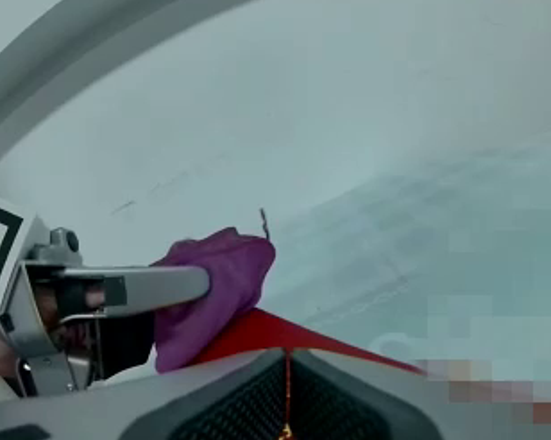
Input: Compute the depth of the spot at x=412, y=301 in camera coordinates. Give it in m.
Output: The spot at x=412, y=301 sits about 0.237 m away.
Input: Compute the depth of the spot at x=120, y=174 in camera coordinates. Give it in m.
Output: The spot at x=120, y=174 sits about 0.670 m away.
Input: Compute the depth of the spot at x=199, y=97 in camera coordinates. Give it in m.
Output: The spot at x=199, y=97 sits about 0.634 m away.
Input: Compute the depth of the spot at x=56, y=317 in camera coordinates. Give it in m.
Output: The spot at x=56, y=317 sits about 0.149 m away.
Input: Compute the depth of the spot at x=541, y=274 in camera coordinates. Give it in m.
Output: The spot at x=541, y=274 sits about 0.172 m away.
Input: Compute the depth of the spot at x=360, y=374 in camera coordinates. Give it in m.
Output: The spot at x=360, y=374 sits about 0.083 m away.
